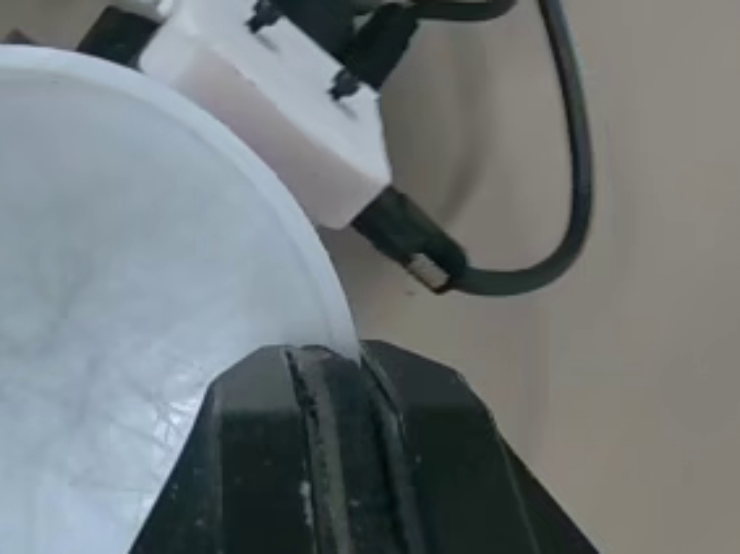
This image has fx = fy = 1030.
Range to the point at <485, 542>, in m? 0.066
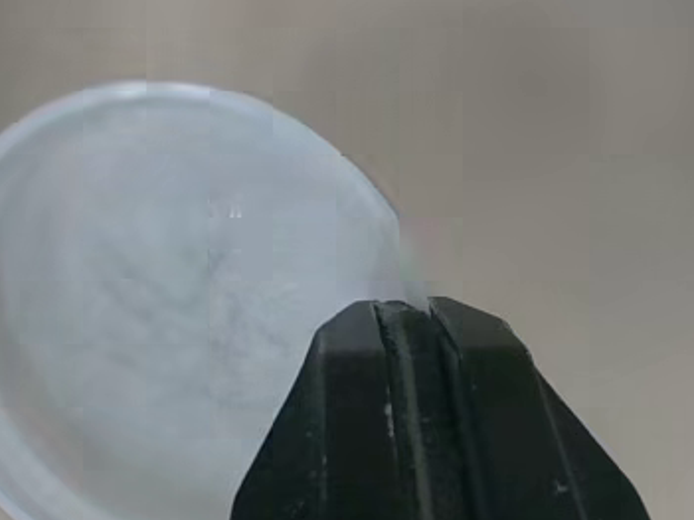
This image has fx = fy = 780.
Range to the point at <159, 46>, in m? 0.146
